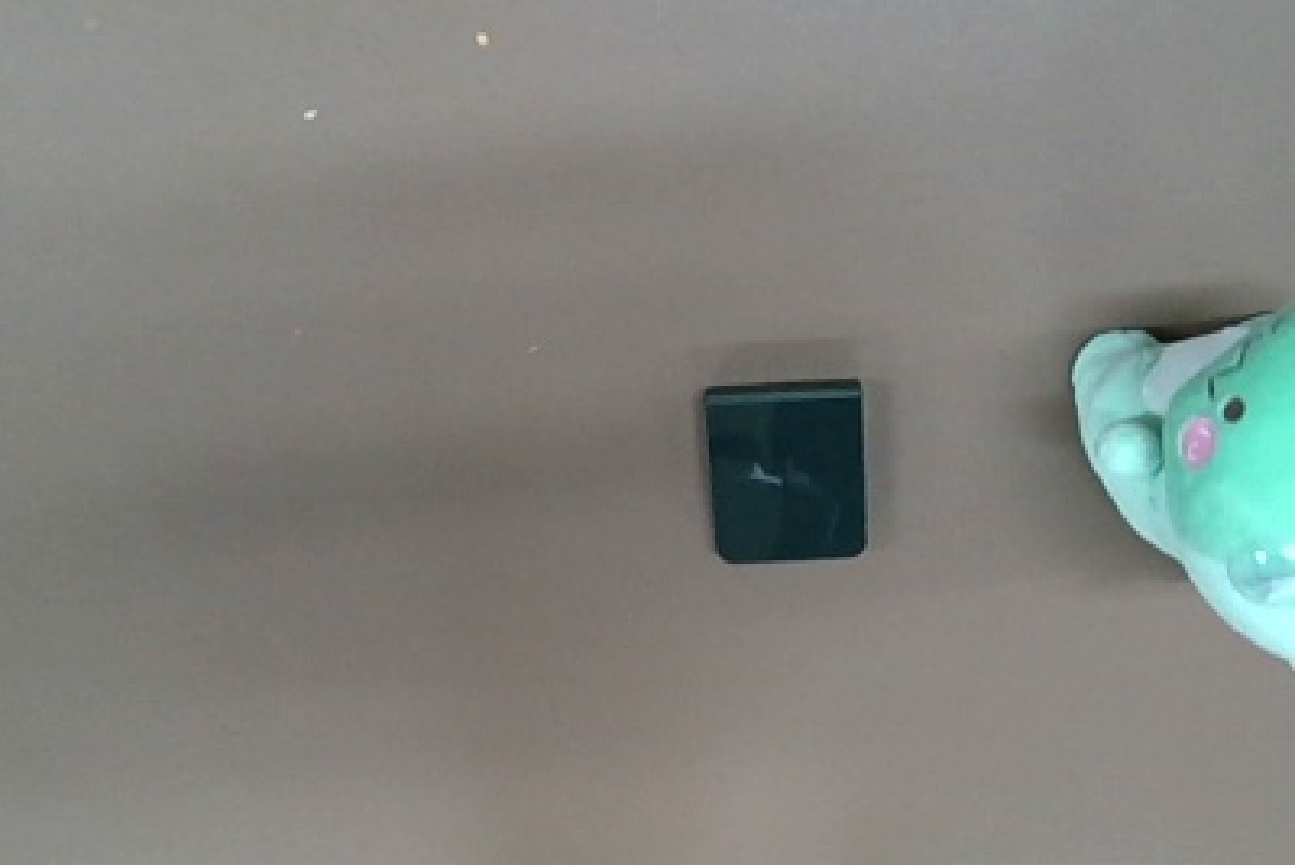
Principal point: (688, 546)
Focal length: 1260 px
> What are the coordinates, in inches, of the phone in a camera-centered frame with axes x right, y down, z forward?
(1.8, -1.4, 22.6)
